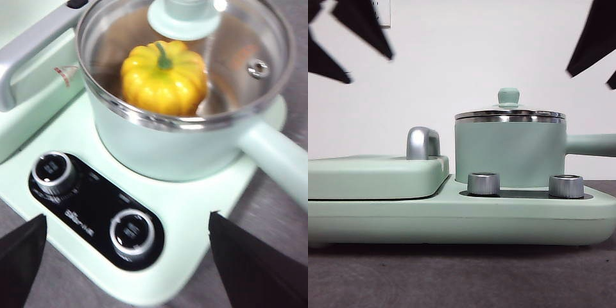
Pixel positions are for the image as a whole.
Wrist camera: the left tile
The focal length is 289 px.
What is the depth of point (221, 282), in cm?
26.4
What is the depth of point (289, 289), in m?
0.07
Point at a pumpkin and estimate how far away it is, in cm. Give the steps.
Position in the image: (164, 77)
Endpoints: (121, 78), (206, 78)
Span in pixels = 206 − 121 = 85 px
Physical span ≈ 7.5 cm
Distance from the camera = focal length × physical span / span in pixels = 289 × 7.5 / 85 = 25.5 cm
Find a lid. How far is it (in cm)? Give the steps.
Position in the image: (186, 19)
Endpoints: (81, 64), (292, 64)
Span in pixels = 292 − 81 = 211 px
Physical span ≈ 15.0 cm
Distance from the camera = focal length × physical span / span in pixels = 289 × 15.0 / 211 = 20.5 cm
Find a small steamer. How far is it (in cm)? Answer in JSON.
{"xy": [172, 144], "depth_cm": 20.1}
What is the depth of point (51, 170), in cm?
24.1
